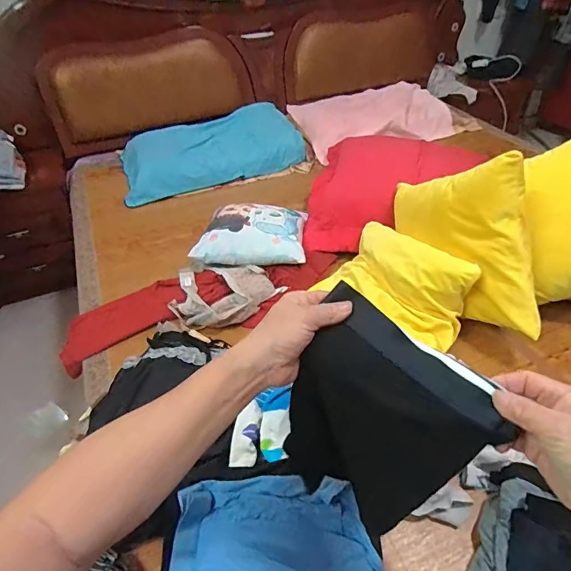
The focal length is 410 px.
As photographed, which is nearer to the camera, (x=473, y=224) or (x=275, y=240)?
(x=473, y=224)

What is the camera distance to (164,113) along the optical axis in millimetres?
1711

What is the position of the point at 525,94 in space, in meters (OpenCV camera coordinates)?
(1.272, -1.015, 2.151)

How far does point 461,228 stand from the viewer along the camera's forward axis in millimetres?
824

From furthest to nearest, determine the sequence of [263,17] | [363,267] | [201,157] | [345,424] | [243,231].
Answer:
[263,17] → [201,157] → [243,231] → [363,267] → [345,424]

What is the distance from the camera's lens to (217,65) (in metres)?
1.721

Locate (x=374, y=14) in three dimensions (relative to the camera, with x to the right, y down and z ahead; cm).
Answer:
(41.0, -125.4, 187.7)

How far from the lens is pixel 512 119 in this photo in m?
2.232

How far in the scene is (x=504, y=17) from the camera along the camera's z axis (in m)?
2.004

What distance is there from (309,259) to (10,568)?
2.963 feet

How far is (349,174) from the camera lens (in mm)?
1187

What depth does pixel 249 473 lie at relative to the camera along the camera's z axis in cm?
65.9

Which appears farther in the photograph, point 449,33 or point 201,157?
point 449,33

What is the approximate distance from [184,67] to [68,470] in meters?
1.747

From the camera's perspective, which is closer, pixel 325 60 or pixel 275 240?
pixel 275 240

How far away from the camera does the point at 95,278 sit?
1.077 metres

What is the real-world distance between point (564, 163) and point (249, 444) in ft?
2.863

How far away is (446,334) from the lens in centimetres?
85.0

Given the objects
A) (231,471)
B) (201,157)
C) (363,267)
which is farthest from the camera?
(201,157)

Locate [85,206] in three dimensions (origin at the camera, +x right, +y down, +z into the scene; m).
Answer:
(-0.678, -0.267, 1.379)

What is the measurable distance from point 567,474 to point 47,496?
39.7 centimetres

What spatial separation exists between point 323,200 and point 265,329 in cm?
87.2

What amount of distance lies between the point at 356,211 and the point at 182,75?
42.39 inches
